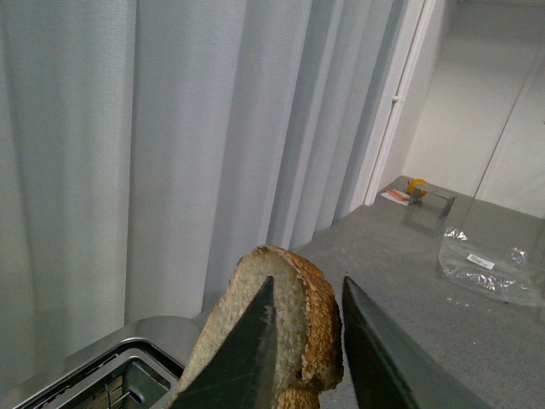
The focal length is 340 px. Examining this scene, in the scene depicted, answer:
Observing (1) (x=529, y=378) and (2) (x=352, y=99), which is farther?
(2) (x=352, y=99)

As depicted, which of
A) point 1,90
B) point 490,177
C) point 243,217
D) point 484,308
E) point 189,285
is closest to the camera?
point 1,90

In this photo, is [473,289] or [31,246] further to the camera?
[473,289]

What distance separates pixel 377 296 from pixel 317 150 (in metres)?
0.30

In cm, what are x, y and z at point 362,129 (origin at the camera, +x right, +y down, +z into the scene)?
(22.5, -19.7, 85.0)

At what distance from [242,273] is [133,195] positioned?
33.4 cm

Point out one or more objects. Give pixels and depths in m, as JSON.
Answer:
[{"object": "toaster", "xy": [120, 375], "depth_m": 0.229}]

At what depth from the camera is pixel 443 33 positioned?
1.12 m

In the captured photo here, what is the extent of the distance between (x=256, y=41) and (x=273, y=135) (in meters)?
0.13

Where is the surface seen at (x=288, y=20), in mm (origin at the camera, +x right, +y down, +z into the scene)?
(20, -248, 443)

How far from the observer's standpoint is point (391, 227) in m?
0.95

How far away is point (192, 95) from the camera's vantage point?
1.239ft

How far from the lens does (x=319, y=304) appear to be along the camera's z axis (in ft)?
0.31

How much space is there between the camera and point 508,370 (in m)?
0.51

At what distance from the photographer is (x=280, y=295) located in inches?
4.03

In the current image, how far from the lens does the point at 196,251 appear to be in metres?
0.46

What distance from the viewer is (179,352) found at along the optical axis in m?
0.25

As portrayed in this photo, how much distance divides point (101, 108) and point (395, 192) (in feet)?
3.58
